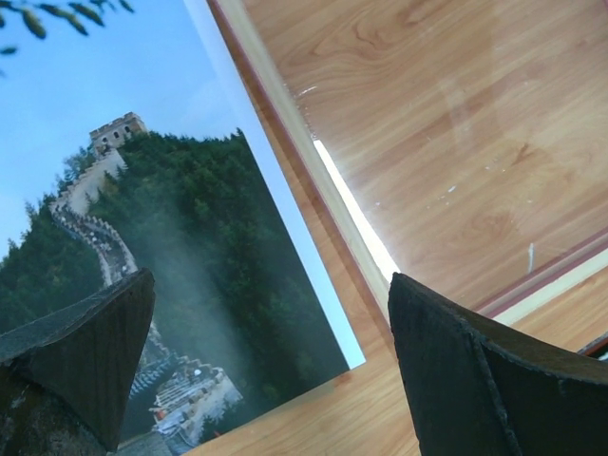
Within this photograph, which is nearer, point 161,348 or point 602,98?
point 161,348

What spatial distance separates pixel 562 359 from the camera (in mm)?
79

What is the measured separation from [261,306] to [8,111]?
0.252m

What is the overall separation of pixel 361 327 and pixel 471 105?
0.720 feet

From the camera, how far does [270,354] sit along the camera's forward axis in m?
0.356

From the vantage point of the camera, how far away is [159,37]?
0.313m

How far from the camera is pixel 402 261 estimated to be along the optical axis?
0.376 meters

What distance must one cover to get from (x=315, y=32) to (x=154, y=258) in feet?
0.749

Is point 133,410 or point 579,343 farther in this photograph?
point 579,343

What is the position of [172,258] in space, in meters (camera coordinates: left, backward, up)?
(0.109, -0.332, -0.026)

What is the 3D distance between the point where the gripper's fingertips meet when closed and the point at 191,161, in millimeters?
208

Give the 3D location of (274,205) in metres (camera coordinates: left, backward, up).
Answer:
(0.026, -0.344, 0.019)

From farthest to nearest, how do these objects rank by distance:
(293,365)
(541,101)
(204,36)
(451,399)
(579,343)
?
(579,343) > (541,101) > (293,365) > (204,36) > (451,399)

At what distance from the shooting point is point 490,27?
1.210 feet

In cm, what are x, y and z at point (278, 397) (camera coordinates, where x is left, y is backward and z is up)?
(2.3, -36.2, -15.1)

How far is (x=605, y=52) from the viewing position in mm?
393

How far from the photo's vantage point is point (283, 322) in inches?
14.02

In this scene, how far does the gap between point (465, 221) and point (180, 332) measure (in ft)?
0.892

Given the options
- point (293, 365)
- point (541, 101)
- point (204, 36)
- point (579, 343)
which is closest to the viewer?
point (204, 36)

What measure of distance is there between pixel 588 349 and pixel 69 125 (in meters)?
0.519

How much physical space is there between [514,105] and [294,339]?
0.287 m

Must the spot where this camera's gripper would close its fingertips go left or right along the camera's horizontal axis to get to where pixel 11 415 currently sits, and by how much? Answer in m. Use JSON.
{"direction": "left", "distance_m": 0.036}

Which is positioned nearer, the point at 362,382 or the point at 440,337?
the point at 440,337

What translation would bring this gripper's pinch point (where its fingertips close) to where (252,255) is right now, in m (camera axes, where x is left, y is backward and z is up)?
(0.031, -0.196, -0.004)

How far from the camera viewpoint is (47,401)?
75 mm

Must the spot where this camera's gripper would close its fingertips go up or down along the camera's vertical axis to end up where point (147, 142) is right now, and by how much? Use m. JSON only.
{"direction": "up", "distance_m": 0.087}

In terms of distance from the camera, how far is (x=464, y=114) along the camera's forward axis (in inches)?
14.67
